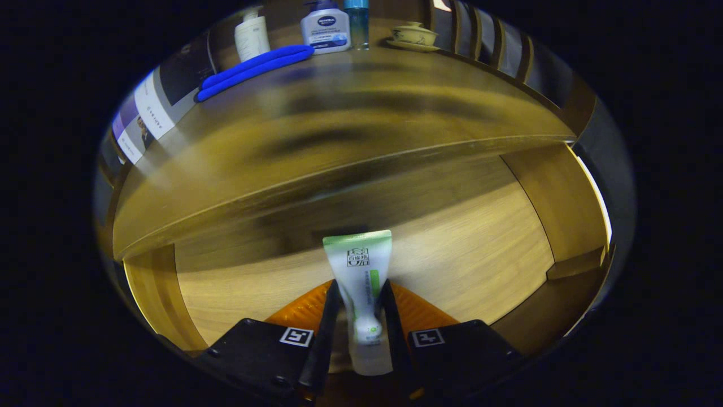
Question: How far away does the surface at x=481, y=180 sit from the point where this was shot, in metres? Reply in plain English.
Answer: Measured from the camera, the surface at x=481, y=180 is 0.181m away.

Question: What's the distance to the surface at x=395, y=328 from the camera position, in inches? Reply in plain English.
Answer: Along the camera's viewing axis, the surface at x=395, y=328 is 2.9in out.

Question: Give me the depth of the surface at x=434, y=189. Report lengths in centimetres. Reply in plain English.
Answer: In camera coordinates, the surface at x=434, y=189 has a depth of 17.9cm.

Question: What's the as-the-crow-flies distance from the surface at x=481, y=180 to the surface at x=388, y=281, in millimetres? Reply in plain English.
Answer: The surface at x=388, y=281 lies at a distance from the surface at x=481, y=180 of about 162mm.

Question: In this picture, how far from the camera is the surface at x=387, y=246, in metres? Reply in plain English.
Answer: The z-distance from the camera to the surface at x=387, y=246 is 0.140m.

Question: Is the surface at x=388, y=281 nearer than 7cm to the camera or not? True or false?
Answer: false

